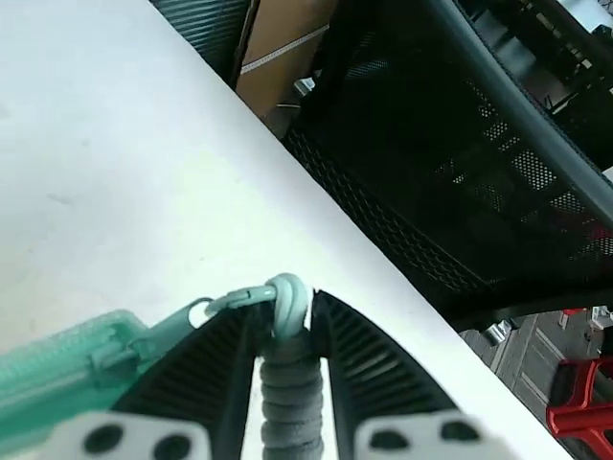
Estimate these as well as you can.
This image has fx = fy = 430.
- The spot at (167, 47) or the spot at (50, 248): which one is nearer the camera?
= spot at (50, 248)
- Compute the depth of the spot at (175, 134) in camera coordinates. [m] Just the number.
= 0.38
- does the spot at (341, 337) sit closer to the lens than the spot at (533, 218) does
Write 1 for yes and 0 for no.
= 1
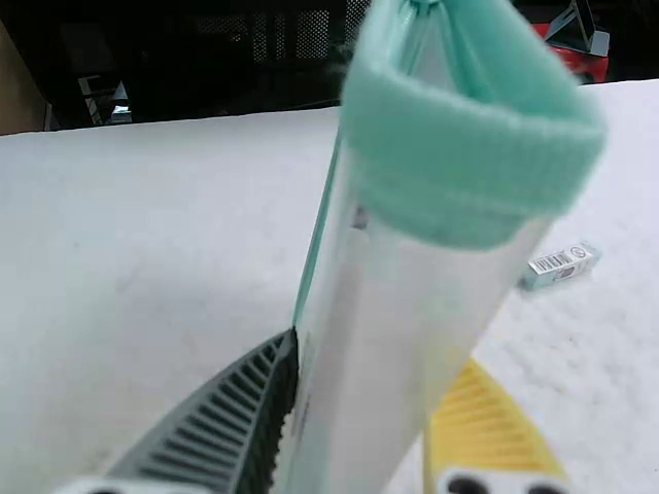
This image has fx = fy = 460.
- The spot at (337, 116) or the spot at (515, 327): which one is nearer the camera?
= spot at (515, 327)
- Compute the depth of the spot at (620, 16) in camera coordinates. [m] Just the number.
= 1.49
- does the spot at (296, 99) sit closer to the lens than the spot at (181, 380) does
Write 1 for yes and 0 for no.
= 0
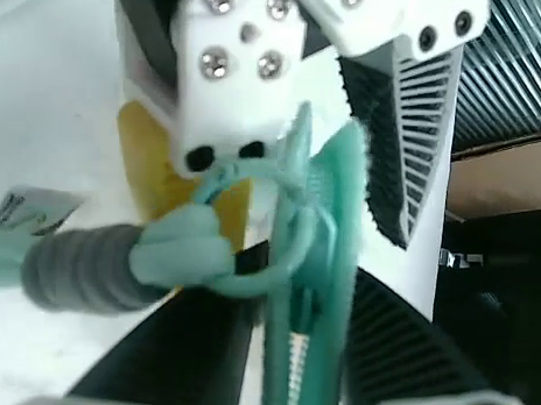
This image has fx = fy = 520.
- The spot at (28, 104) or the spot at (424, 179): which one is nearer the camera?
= spot at (424, 179)
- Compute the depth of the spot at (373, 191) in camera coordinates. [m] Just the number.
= 0.16
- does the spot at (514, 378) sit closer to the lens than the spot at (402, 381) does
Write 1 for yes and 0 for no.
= 0
